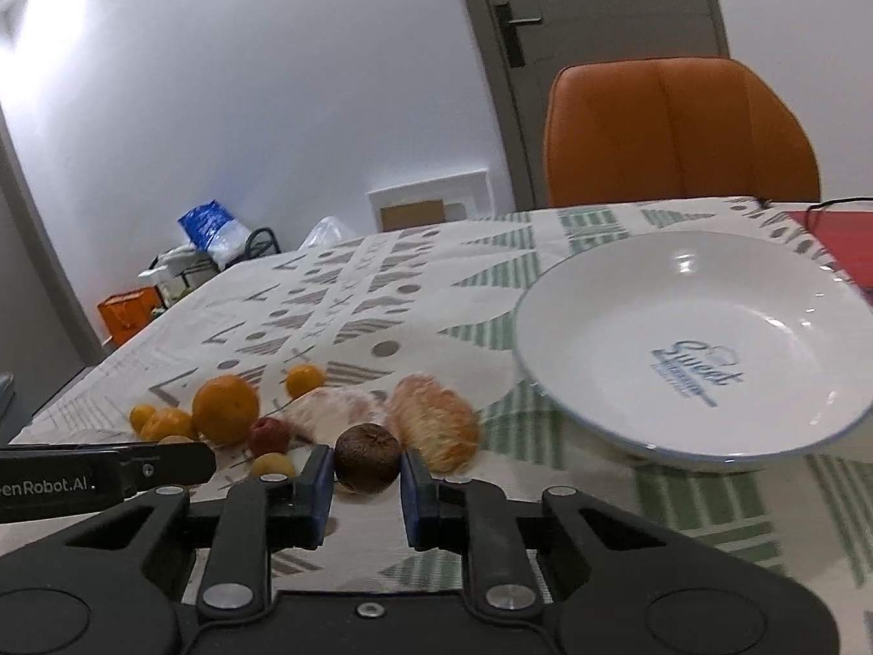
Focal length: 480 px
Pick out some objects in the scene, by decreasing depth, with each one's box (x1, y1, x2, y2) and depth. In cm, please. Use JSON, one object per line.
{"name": "orange box", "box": [97, 286, 164, 347], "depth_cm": 238.4}
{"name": "blue plastic bag", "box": [179, 200, 250, 268], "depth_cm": 191.7}
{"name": "brown leather chair", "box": [544, 57, 820, 207], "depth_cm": 60.5}
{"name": "small yellow fruit", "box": [129, 403, 157, 434], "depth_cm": 31.5}
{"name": "orange fruit", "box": [285, 364, 326, 399], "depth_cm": 29.4}
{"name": "orange fruit", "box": [192, 374, 260, 445], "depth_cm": 27.2}
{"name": "orange fruit", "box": [139, 408, 198, 442], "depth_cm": 26.9}
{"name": "small yellow fruit", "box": [251, 452, 296, 478], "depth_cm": 22.9}
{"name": "white plate", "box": [515, 232, 873, 469], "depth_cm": 22.6}

